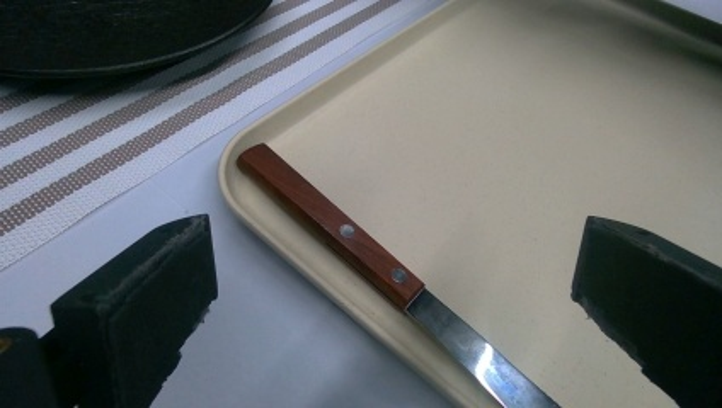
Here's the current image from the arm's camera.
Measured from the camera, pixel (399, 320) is 14 cm away.
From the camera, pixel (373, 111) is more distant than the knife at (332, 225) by 6 cm.
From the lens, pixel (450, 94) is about 23 cm away.
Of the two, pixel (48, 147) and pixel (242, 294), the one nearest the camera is pixel (242, 294).
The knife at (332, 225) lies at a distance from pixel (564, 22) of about 28 cm.
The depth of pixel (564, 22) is 30 cm.
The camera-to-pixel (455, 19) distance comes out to 28 cm.
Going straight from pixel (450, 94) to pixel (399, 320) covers 15 cm.
